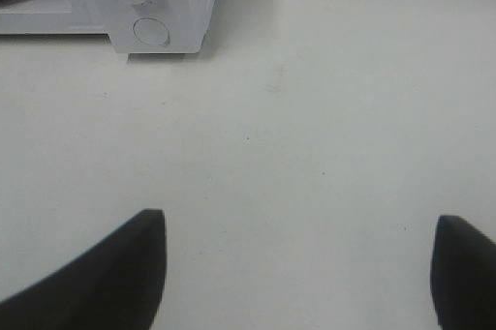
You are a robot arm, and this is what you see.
how much further forward from fingertips to the round button seen at column 150, row 31
Give it in centimeters. -> 39.5
You're trying to reach the round button seen at column 150, row 31. Move left or right? -> left
